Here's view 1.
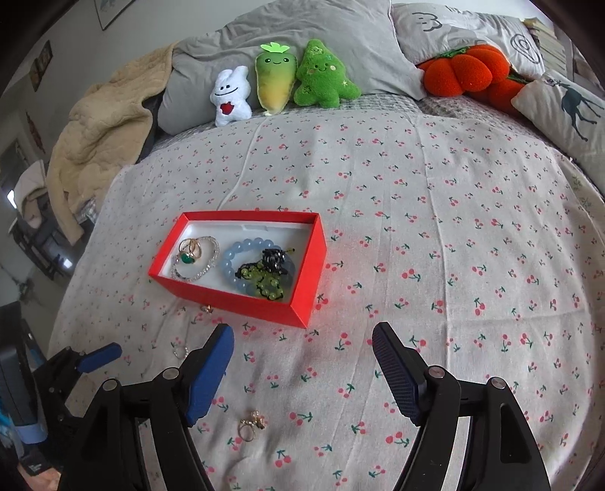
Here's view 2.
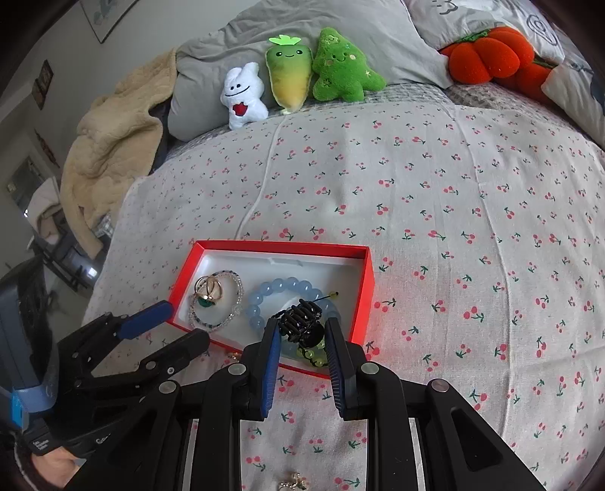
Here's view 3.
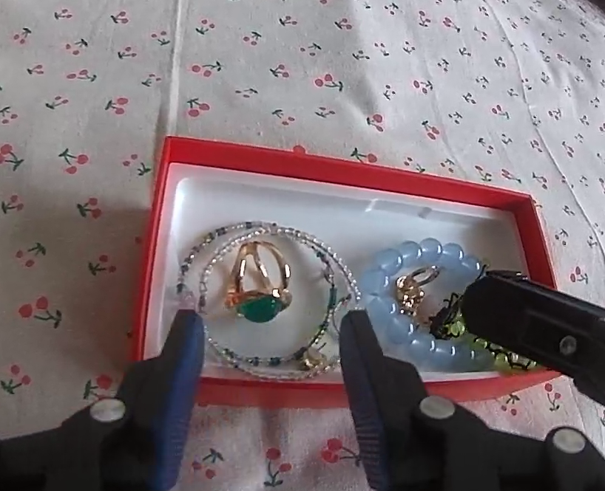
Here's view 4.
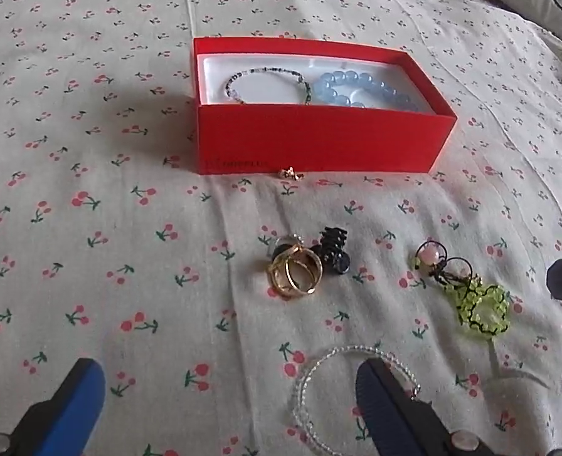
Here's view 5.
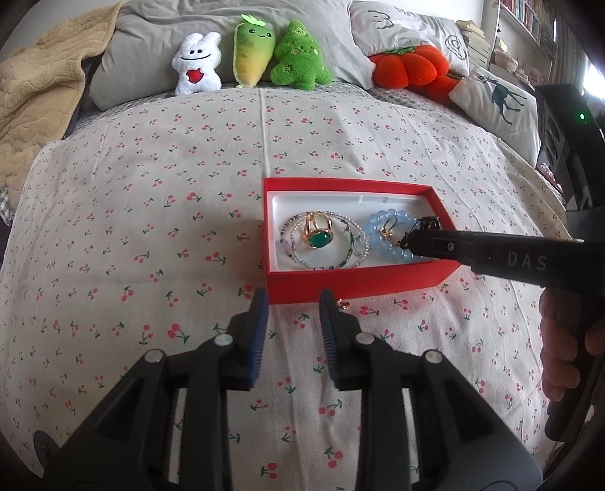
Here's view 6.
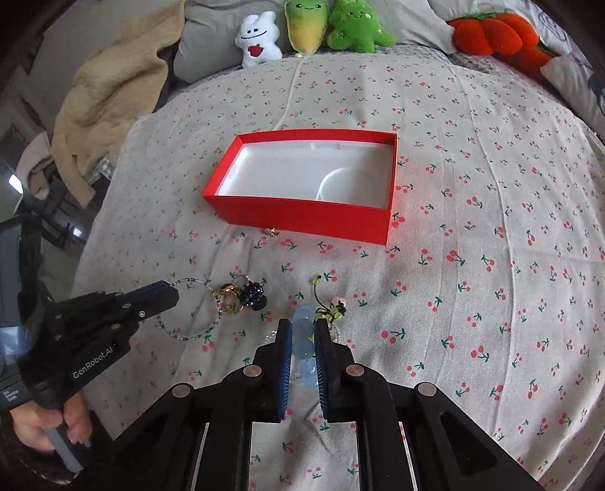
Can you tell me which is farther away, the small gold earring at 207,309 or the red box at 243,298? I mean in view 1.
The small gold earring is further away.
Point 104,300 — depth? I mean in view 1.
Its depth is about 28.0cm.
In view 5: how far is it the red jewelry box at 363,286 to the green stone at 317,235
Around 5.4cm, point to point.
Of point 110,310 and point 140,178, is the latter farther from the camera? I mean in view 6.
Yes
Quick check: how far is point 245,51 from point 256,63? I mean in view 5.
Around 4.2cm.
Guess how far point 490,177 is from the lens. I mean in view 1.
Depth: 24.6cm.
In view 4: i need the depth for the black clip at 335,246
20.5cm, roughly.
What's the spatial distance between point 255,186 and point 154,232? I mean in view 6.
They're about 17.5cm apart.
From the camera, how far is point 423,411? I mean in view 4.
The camera is 8.1cm from point 423,411.
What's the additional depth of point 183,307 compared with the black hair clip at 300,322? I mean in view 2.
About 9.3cm further away.
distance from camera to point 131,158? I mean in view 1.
Depth: 60.5cm.
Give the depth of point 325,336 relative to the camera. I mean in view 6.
About 9.4cm from the camera.
